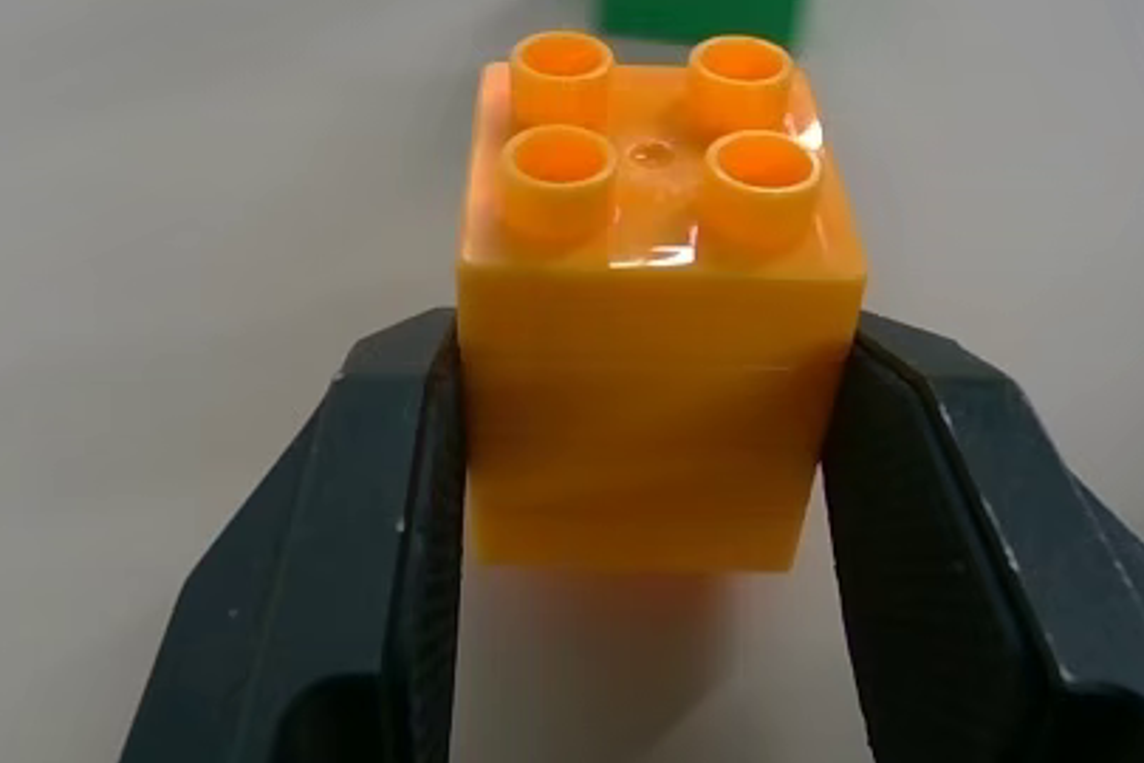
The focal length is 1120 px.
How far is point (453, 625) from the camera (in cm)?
8.3
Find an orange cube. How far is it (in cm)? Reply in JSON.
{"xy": [659, 264], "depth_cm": 8.4}
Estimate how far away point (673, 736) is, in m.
0.093
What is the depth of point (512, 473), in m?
0.097
